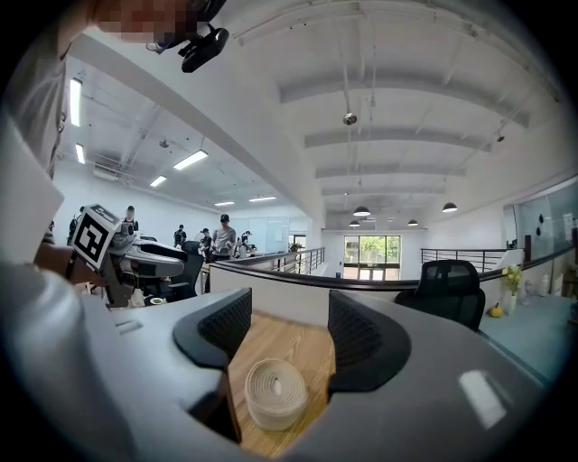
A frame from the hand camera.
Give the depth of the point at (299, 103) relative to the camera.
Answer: around 2006 mm
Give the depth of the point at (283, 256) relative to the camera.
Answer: around 2527 mm
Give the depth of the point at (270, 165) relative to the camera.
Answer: around 1799 mm
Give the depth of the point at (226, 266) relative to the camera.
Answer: around 1045 mm
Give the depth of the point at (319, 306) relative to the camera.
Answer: around 703 mm
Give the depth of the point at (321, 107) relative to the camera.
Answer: around 2073 mm
